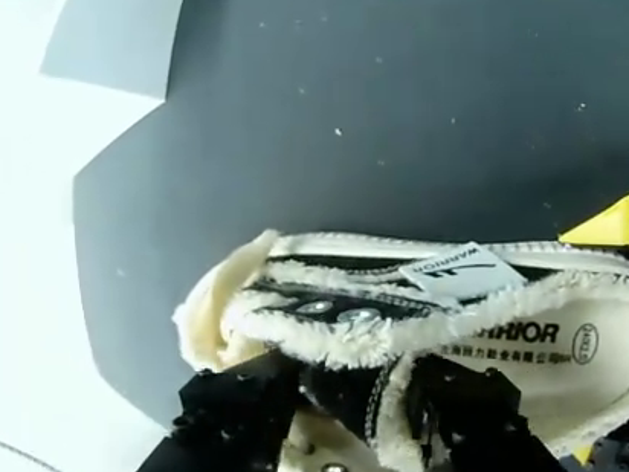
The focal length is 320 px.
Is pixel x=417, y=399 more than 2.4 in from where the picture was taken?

Yes

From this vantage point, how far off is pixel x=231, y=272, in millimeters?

It's about 136 mm away.

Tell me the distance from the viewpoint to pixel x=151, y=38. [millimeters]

Its depth is about 256 mm.

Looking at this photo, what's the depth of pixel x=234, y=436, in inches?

It's about 2.6 in away.

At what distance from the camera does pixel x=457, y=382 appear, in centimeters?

I'd estimate 7.9 cm.

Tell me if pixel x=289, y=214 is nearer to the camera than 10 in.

Yes

